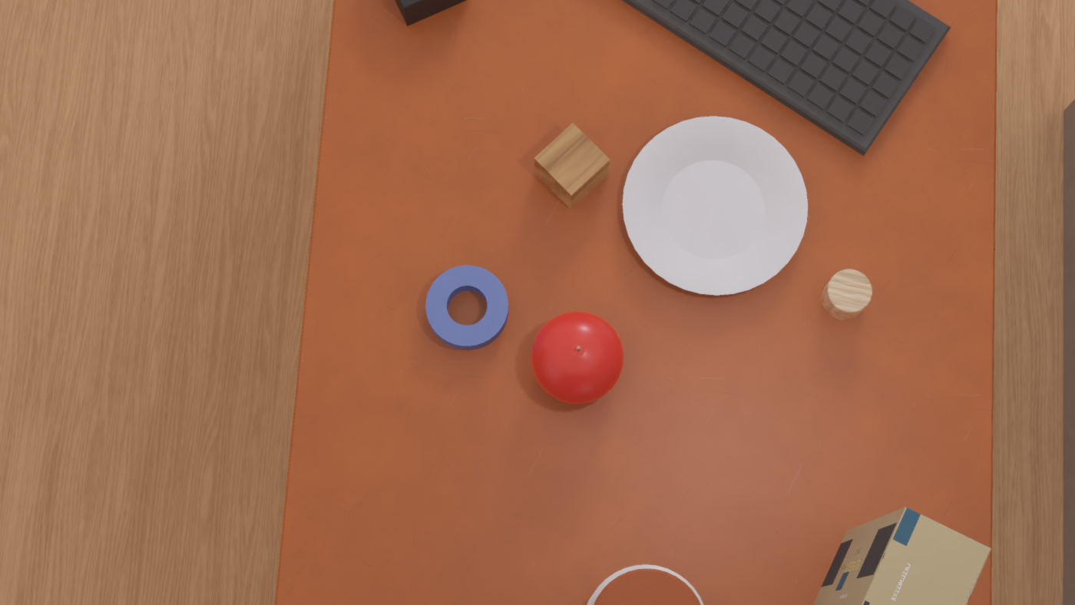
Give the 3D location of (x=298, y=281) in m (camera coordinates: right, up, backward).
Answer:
(-0.290, 0.026, -2.002)

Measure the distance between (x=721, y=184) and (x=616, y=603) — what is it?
1.199 ft

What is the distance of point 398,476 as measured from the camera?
4.237 feet

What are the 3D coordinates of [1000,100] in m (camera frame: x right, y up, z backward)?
(0.573, 0.250, -2.046)

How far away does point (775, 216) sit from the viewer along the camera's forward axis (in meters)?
1.325

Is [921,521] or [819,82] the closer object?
[921,521]

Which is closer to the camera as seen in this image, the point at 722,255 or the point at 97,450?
the point at 722,255

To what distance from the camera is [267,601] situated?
1.923 meters

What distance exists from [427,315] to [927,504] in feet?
1.366

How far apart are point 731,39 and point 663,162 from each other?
0.388 ft

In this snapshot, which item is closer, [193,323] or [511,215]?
[511,215]

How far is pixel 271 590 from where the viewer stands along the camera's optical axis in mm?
1926

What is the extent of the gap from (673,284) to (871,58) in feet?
0.808

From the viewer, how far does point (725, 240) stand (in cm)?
132.5

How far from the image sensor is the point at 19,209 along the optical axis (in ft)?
6.635

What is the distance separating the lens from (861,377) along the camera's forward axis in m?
1.306

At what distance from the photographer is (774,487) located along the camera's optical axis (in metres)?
1.288
